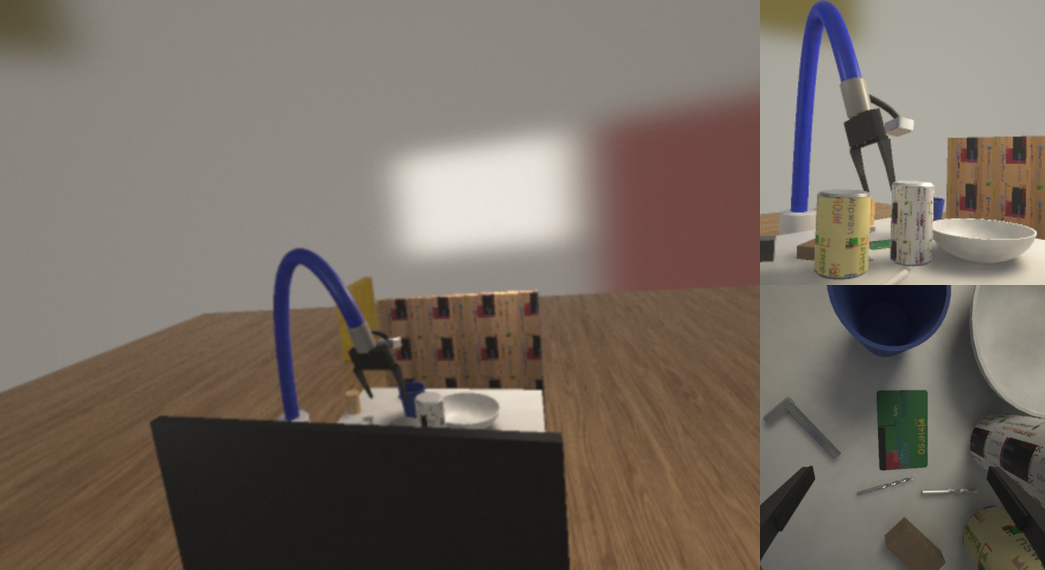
Question: dist the can at 1042,461 to the bowl at 1036,346? I need it in centimetres.
Answer: About 15.3 centimeters

Question: dist the hex key at 803,422 to the box at 913,547? I need it in centimetres.
Answer: About 17.3 centimeters

Question: dist the cup at 891,314 to the card at 902,429? I need it in centimetres.
Answer: About 11.4 centimeters

